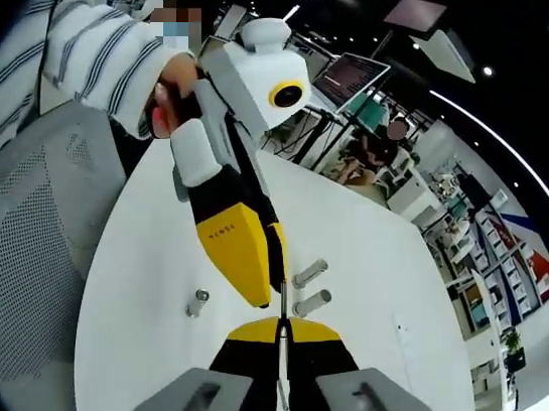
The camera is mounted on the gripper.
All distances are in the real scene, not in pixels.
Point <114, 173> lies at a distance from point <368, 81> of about 66.5 centimetres.
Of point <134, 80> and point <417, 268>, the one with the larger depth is point <417, 268>.
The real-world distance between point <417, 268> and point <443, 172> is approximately 509.5 centimetres.
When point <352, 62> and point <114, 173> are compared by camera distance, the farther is point <352, 62>.
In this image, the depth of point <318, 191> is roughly 57.9 centimetres.
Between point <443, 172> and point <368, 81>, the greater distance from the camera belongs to point <443, 172>.
